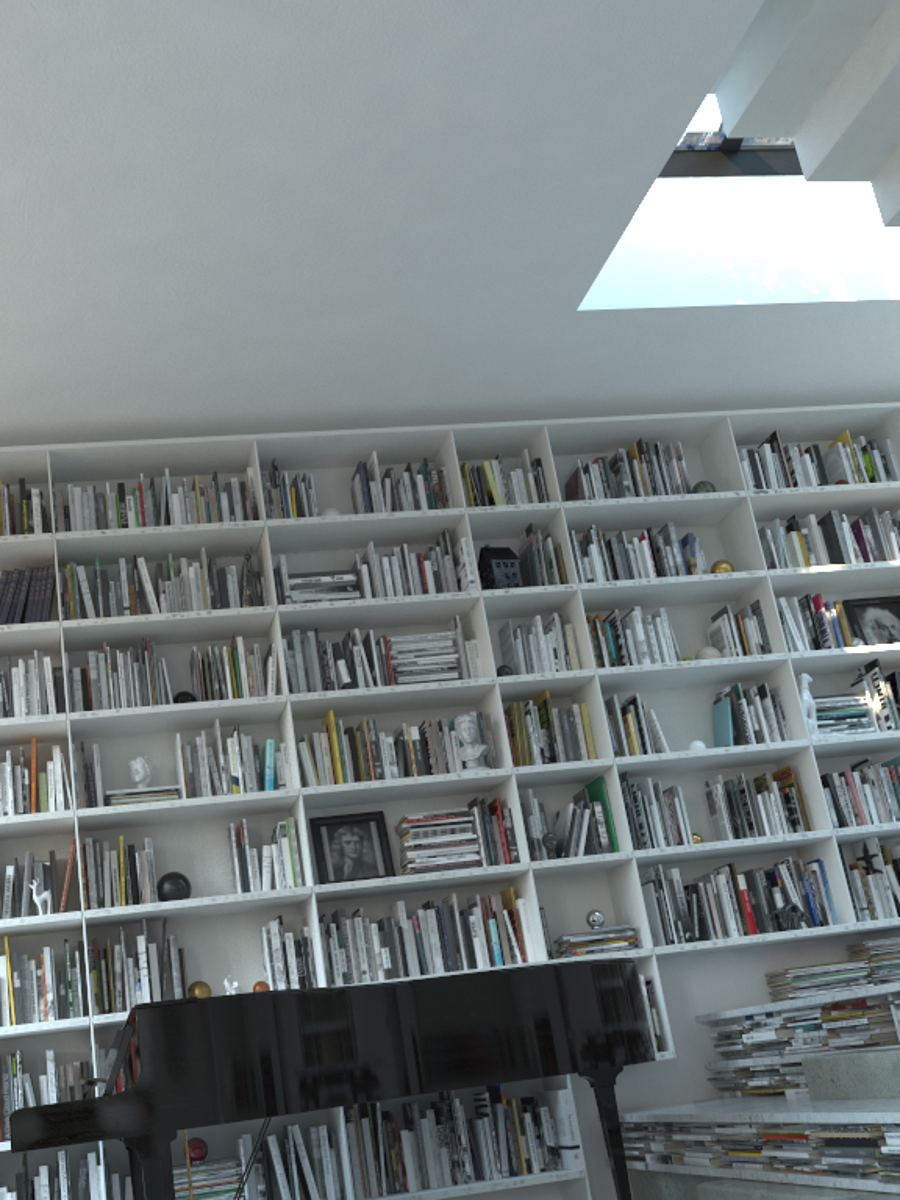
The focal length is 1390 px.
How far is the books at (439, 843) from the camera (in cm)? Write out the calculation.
Edge pixels: (401, 841), (478, 843)
Actual size ≈ 30.2 cm
Size in pixels = √((478 - 401)² + (843 - 841)²) = 77 px
Distance = focal length × actual size / size in pixels = 1390 × 30.2 / 77 = 545.2 cm
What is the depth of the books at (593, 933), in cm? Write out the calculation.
Edge pixels: (560, 937), (635, 931)
Actual size ≈ 29.0 cm
Size in pixels = √((635 - 560)² + (937 - 931)²) = 75 px
Distance = focal length × actual size / size in pixels = 1390 × 29.0 / 75 = 537.5 cm
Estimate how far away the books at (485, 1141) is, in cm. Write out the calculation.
Edge pixels: (478, 1093), (495, 1179)
Actual size ≈ 32.4 cm
Size in pixels = √((495 - 478)² + (1179 - 1093)²) = 88 px
Distance = focal length × actual size / size in pixels = 1390 × 32.4 / 88 = 511.8 cm
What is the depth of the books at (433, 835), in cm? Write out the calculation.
Edge pixels: (400, 839), (472, 830)
Actual size ≈ 28.5 cm
Size in pixels = √((472 - 400)² + (839 - 830)²) = 73 px
Distance = focal length × actual size / size in pixels = 1390 × 28.5 / 73 = 542.7 cm
